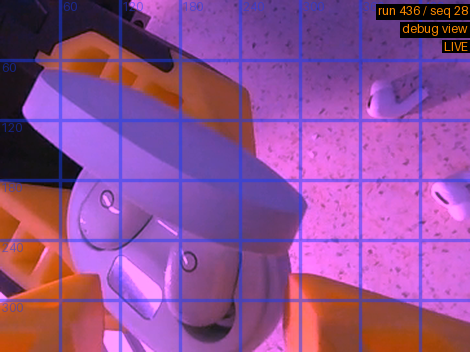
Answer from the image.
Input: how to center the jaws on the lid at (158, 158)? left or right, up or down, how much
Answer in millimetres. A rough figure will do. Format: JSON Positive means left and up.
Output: {"left_mm": 5, "up_mm": 32}
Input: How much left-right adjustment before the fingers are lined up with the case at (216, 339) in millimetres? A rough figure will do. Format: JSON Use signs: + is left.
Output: {"left_mm": -5}
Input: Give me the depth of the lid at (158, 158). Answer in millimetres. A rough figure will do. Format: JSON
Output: {"estimate_mm": 77}
